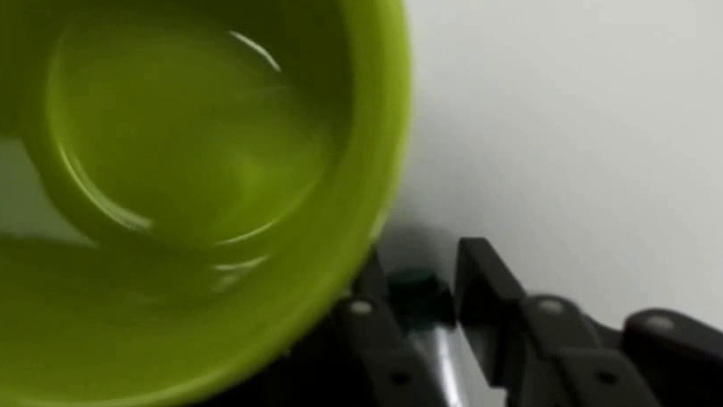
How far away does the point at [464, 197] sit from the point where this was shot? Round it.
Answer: 18 centimetres
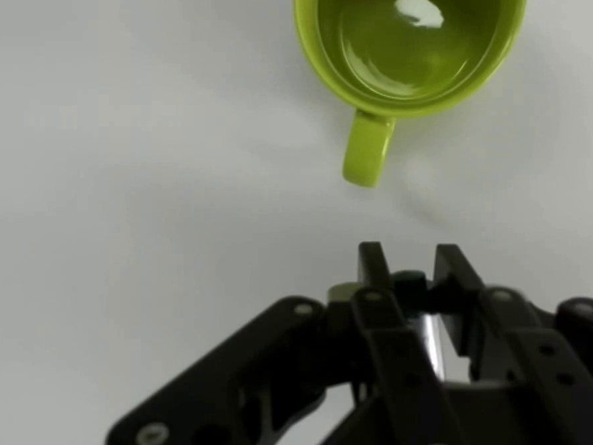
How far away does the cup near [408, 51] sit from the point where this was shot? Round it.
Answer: 26 centimetres
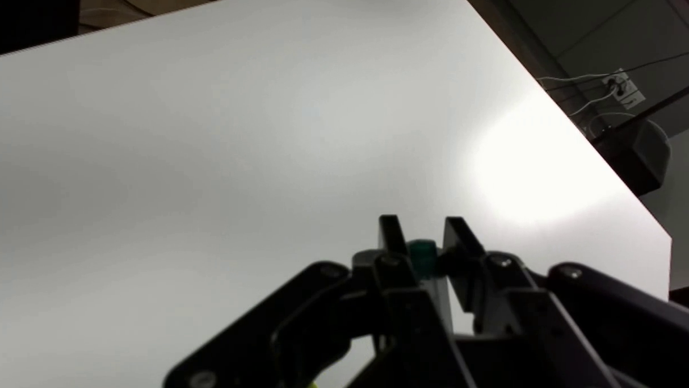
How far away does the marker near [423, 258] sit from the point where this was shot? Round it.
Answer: 16 centimetres
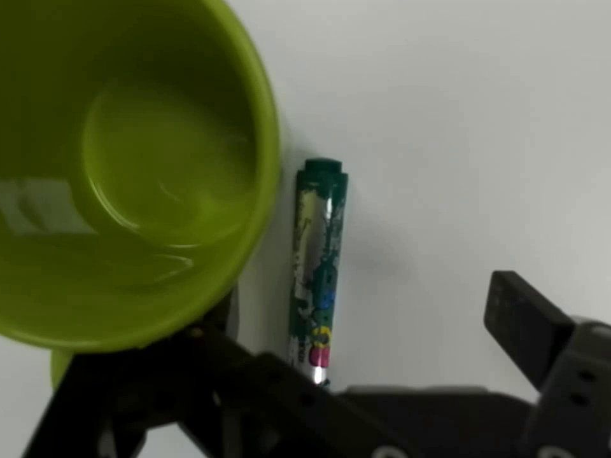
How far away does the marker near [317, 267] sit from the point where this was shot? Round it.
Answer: 18 centimetres
